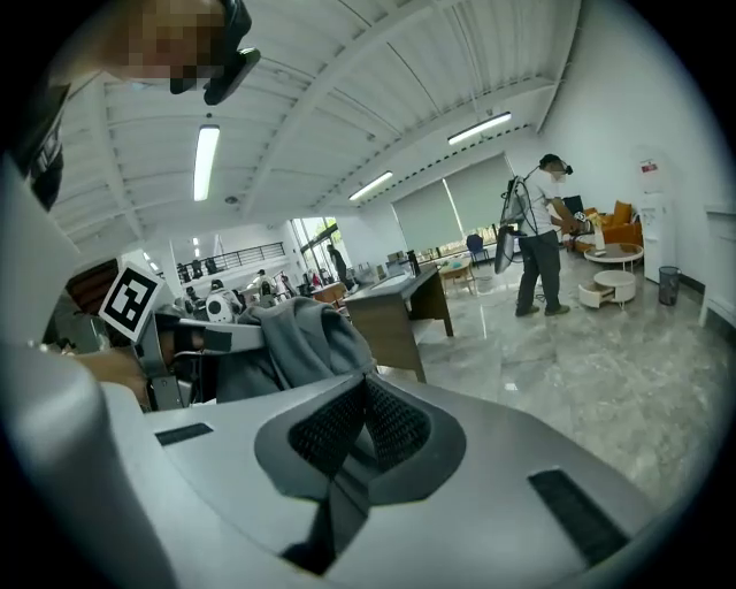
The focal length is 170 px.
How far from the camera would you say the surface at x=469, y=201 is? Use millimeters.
3921 mm.
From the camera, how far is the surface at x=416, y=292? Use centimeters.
169.2 cm.
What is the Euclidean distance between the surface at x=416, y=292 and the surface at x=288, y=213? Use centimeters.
362.2 cm.
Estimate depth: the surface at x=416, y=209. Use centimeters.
477.3 cm.
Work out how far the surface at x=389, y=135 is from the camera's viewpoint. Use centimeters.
229.2 cm.
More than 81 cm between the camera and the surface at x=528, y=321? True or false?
True.
